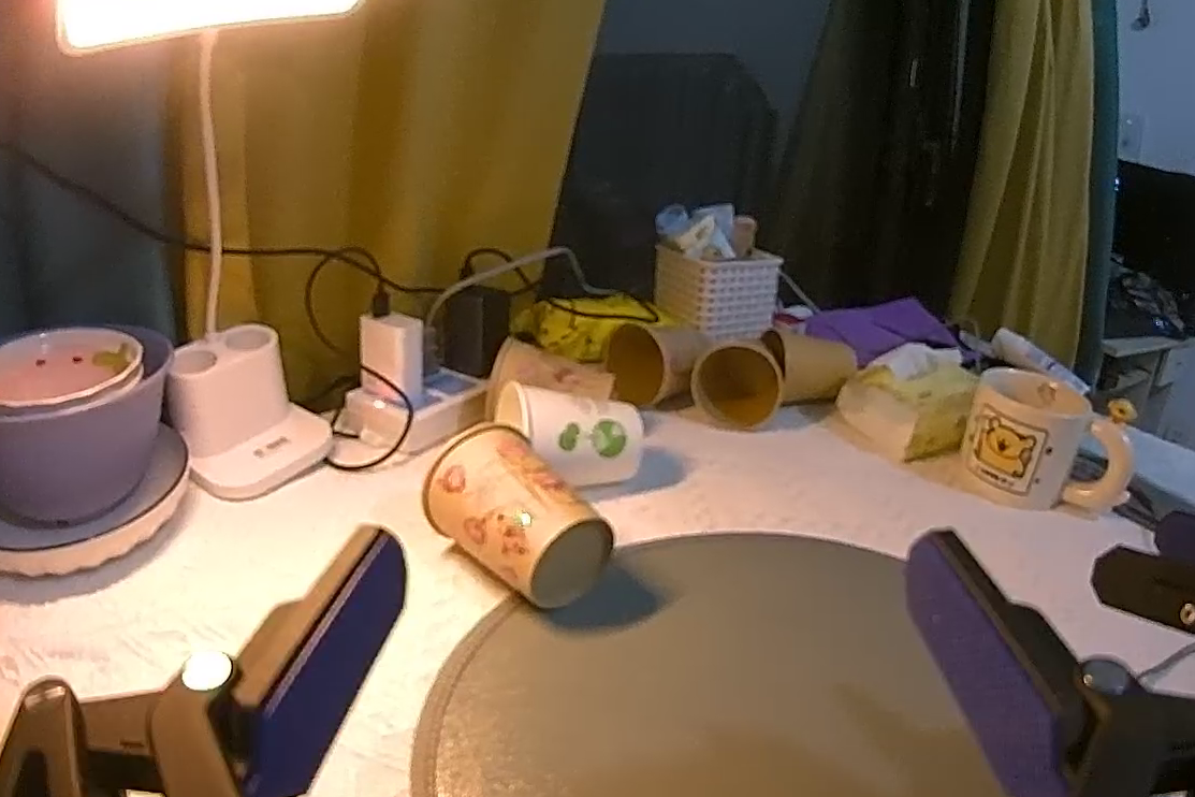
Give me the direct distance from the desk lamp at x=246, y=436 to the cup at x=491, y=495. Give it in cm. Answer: 21.2 cm or so.
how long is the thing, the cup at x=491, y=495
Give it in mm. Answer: It comes to about 101 mm.
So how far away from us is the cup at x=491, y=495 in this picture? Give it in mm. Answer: Depth: 304 mm.
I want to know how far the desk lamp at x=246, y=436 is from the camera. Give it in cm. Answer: It's about 38.2 cm away.
